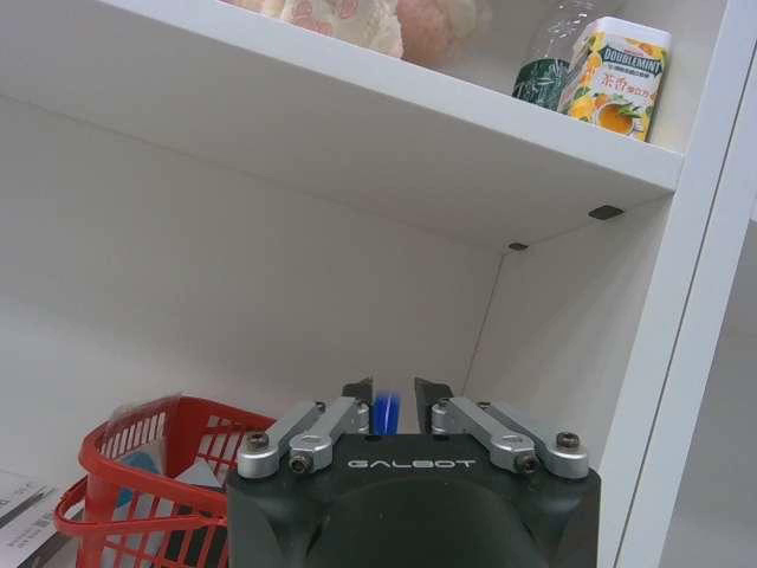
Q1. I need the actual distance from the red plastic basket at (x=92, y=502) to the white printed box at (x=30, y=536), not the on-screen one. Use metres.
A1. 0.107 m.

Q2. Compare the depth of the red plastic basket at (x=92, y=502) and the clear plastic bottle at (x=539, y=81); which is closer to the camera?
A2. The red plastic basket.

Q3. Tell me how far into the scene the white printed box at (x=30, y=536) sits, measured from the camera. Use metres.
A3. 0.306 m.

